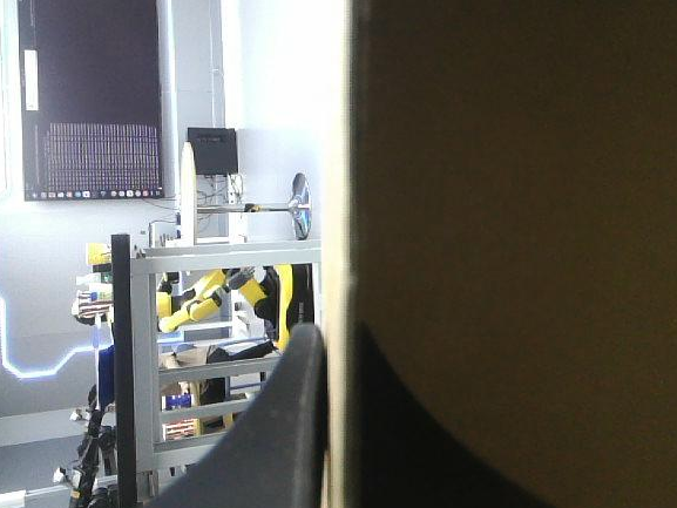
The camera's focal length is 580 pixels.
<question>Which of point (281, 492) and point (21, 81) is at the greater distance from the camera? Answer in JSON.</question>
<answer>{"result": "point (21, 81)"}</answer>
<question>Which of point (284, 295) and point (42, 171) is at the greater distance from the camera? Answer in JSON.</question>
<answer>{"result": "point (42, 171)"}</answer>
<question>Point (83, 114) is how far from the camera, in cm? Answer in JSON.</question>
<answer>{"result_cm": 453}</answer>
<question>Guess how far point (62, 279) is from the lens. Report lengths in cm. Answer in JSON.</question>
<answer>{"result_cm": 440}</answer>
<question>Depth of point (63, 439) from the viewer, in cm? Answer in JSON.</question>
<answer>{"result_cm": 427}</answer>
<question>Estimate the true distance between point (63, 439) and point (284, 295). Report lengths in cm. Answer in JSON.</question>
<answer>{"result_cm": 284}</answer>
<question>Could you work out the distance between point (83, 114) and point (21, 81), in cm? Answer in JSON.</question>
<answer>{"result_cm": 50}</answer>
